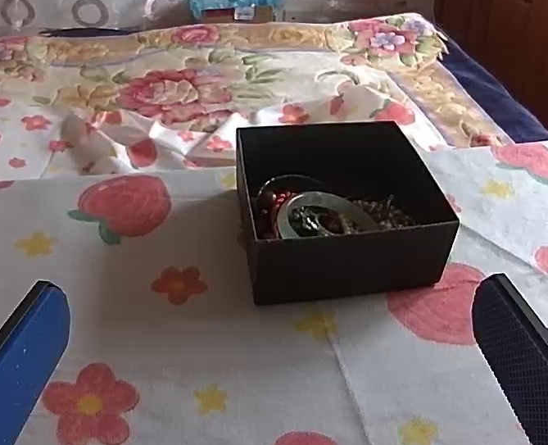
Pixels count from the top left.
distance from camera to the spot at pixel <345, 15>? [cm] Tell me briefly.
Relative to the camera, the spot at pixel <345, 15> sits at a depth of 210.1 centimeters.

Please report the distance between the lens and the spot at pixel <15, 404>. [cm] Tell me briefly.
Along the camera's viewing axis, the spot at pixel <15, 404> is 8.6 centimeters out.

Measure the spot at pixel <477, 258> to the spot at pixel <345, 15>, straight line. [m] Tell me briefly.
From the spot at pixel <477, 258> to the spot at pixel <345, 15> it is 1.995 meters.

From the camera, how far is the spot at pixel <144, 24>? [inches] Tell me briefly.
The spot at pixel <144, 24> has a depth from the camera of 78.1 inches.

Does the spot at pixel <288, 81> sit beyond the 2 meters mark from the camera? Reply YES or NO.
NO

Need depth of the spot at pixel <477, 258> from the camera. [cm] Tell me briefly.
From the lens, the spot at pixel <477, 258> is about 35.1 centimeters away.

